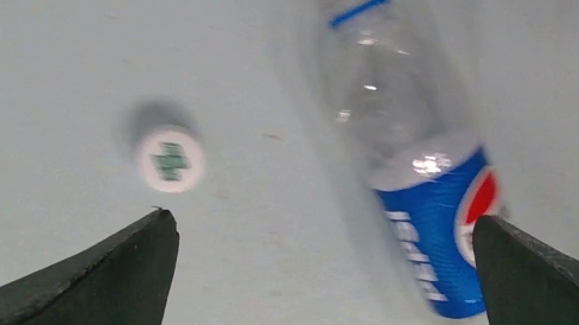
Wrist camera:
If this image is rotated 90 degrees counterclockwise, would the uncapped Pepsi bottle at (422, 197) end up above or below the gripper?
Answer: Above
A person faces the camera. To push the white bottle cap at (170, 158) toward the uncapped Pepsi bottle at (422, 197), which way should they slide it, their right or left?
Answer: Left
